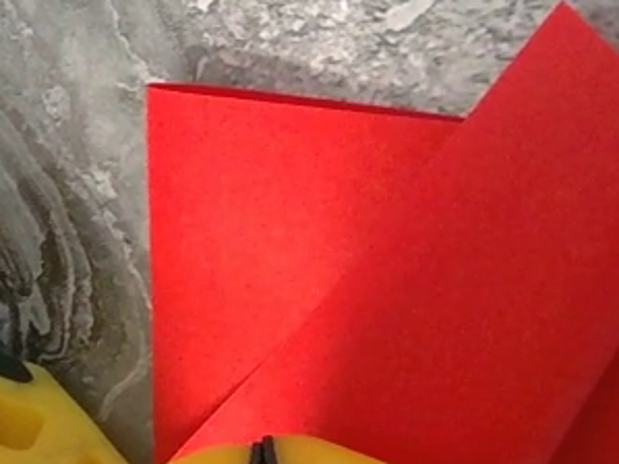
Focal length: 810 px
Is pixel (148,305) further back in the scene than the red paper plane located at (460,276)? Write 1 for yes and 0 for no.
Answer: 1
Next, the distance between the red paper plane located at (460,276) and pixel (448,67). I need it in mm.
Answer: In the real scene, the red paper plane located at (460,276) and pixel (448,67) are separated by 23 mm, point to point.
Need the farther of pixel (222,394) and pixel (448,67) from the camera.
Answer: Checking pixel (222,394) against pixel (448,67), the farther from the camera turns out to be pixel (222,394).
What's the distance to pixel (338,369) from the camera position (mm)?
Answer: The distance from the camera to pixel (338,369) is 94 mm.
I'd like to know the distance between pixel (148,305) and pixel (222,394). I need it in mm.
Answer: The real-world distance between pixel (148,305) and pixel (222,394) is approximately 20 mm.
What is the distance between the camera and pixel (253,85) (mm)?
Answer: From where the picture was taken, pixel (253,85) is about 103 mm away.
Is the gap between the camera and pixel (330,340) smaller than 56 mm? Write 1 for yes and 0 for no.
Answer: 0
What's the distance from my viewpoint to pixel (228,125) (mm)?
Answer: The depth of pixel (228,125) is 102 mm.
